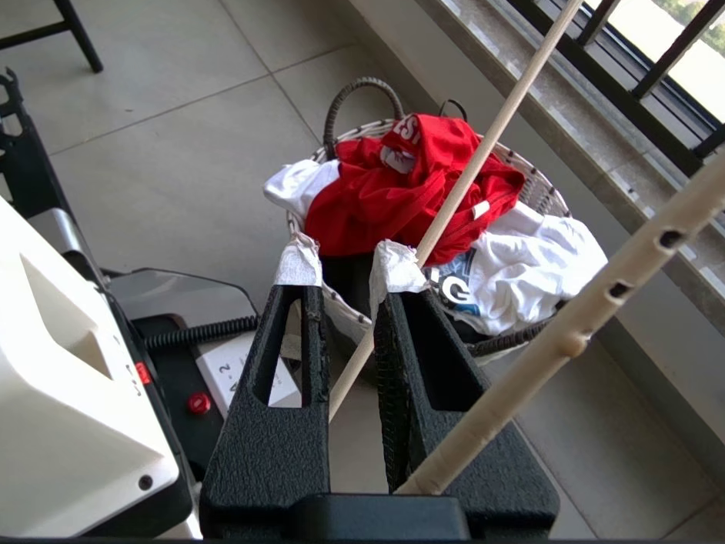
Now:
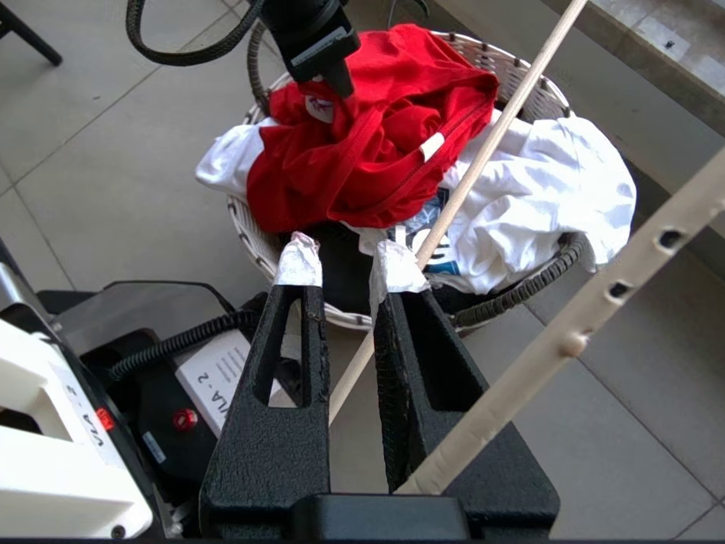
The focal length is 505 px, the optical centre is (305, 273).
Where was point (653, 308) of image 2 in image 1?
[585, 401]
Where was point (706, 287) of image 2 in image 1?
[624, 388]
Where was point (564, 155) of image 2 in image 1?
[566, 242]
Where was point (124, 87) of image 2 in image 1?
[158, 108]
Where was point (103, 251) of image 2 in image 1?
[103, 248]
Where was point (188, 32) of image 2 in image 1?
[229, 80]
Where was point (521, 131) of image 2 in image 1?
[536, 219]
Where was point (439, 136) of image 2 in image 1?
[485, 204]
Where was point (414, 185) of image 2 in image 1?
[458, 237]
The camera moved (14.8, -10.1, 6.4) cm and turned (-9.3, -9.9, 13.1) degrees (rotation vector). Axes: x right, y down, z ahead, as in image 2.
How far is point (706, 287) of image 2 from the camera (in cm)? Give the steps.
Same point in image 1: (624, 388)
Lens distortion: small
With the camera's turn undone = (624, 388) rotated by (9.3, 9.9, -13.1) degrees = (768, 220)
Disparity in y = 220 - 287 = -67 px
Pixels from centre = 220 - 273 = -53 px
Depth = (focal length × move down - pixels from centre × move ahead) / disparity = (505 × (-10.1) - (-53) × 6.4) / (-67) = (-5100.5 - (-339.2)) / (-67) = -4761.3 / (-67) = 71.1 cm
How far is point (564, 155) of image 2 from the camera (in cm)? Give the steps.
Same point in image 1: (566, 242)
Lens distortion: small
With the camera's turn undone = (566, 242) rotated by (9.3, 9.9, -13.1) degrees = (674, 71)
Disparity in x = 674 - 564 = 110 px
Pixels from centre = 674 - 305 = 369 px
Depth = (focal length × move right - pixels from centre × move ahead) / disparity = (505 × 14.8 - 369 × 6.4) / 110 = (7474 - 2361.6) / 110 = 5112.4 / 110 = 46.5 cm
